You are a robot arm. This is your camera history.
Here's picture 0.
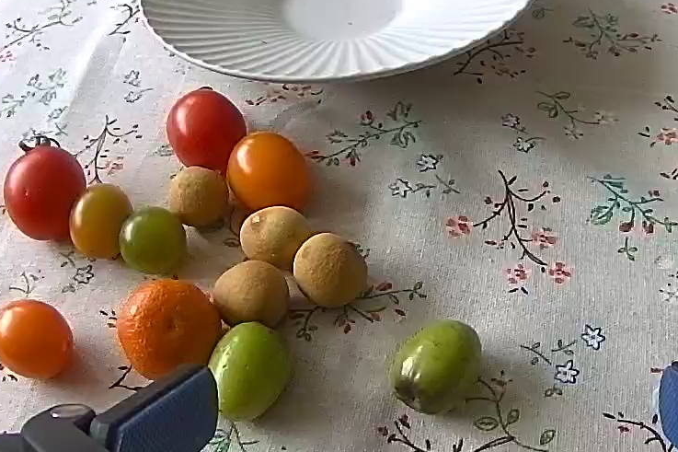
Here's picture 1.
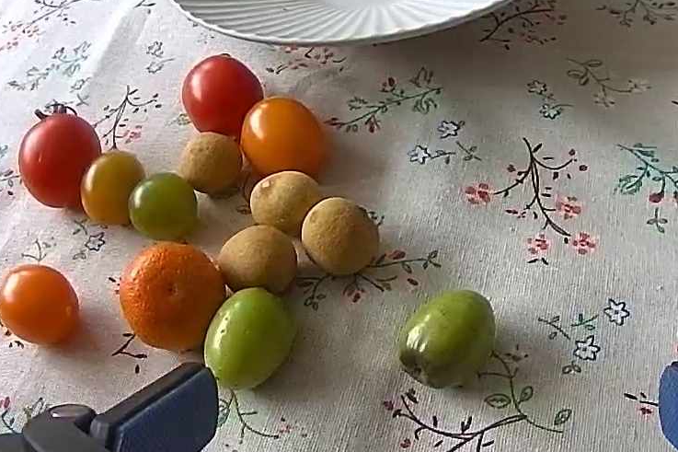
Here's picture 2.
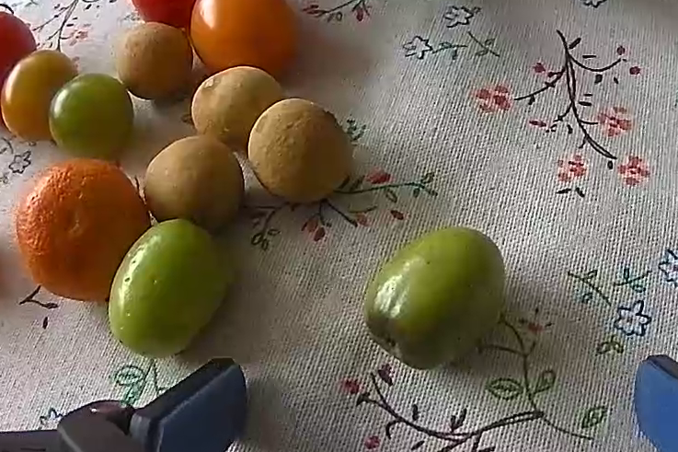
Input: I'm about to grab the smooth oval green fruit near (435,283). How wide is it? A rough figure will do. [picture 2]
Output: About 3 cm.
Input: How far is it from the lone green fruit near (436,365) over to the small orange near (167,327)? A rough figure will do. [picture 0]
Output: Somewhere around 9 cm.
